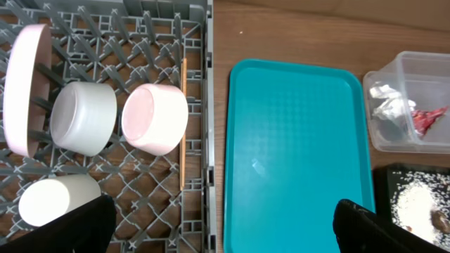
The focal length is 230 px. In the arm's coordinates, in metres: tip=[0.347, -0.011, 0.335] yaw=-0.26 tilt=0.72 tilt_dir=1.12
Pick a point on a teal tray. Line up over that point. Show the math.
Teal tray: pixel (299, 161)
Where the gripper would land: (194, 189)
Error right in the image ~ 0.209 m
Error up in the image ~ 0.056 m
Image right, in the arm's axes = (cos(yaw), sin(yaw)) = (cos(-0.26), sin(-0.26)) = (0.966, -0.257)
Image up, in the arm's axes = (-sin(yaw), cos(yaw)) = (0.257, 0.966)
Move = error right * image right + error up * image up = 0.209 * (0.966, -0.257) + 0.056 * (0.257, 0.966) = (0.216, 0.000) m
New position = tip + move = (0.347, -0.011) + (0.216, 0.000) = (0.563, -0.011) m
Distance to move = sqrt(0.216**2 + 0.000**2) = 0.216 m
Lined up to begin with (within 0.02 m)? 0.216 >= 0.02, so no
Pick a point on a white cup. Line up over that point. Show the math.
White cup: pixel (58, 194)
Where the gripper would land: (194, 189)
Error right in the image ~ -0.175 m
Error up in the image ~ -0.005 m
Image right, in the arm's axes = (cos(yaw), sin(yaw)) = (cos(-0.26), sin(-0.26)) = (0.966, -0.257)
Image up, in the arm's axes = (-sin(yaw), cos(yaw)) = (0.257, 0.966)
Move = error right * image right + error up * image up = -0.175 * (0.966, -0.257) + (-0.005) * (0.257, 0.966) = (-0.170, 0.040) m
New position = tip + move = (0.347, -0.011) + (-0.170, 0.040) = (0.177, 0.029) m
Distance to move = sqrt((-0.170)**2 + 0.040**2) = 0.175 m
Lined up to begin with (within 0.02 m)? 0.175 >= 0.02, so no
